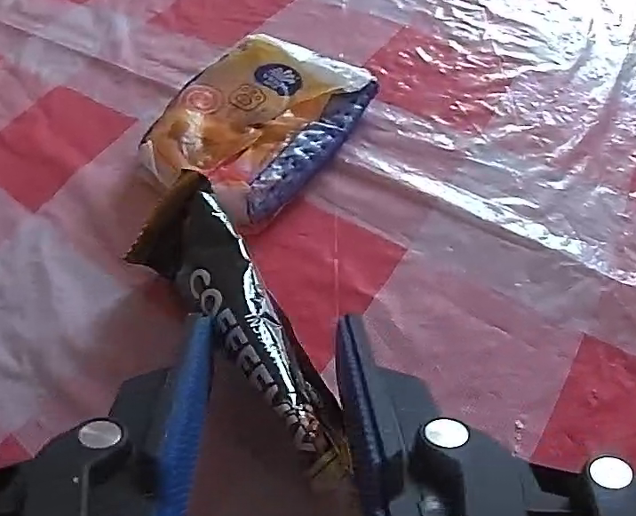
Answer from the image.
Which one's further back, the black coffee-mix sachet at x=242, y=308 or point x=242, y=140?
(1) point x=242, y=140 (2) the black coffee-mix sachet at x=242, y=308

1

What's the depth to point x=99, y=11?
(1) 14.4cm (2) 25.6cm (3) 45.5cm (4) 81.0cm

2

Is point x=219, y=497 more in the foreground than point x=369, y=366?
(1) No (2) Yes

1

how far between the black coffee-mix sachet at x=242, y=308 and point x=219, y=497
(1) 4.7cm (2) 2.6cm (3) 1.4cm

1

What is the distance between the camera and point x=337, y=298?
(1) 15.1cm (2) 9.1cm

1

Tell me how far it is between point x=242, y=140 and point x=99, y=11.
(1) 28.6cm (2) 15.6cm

2

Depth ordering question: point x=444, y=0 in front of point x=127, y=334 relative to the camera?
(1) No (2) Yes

1

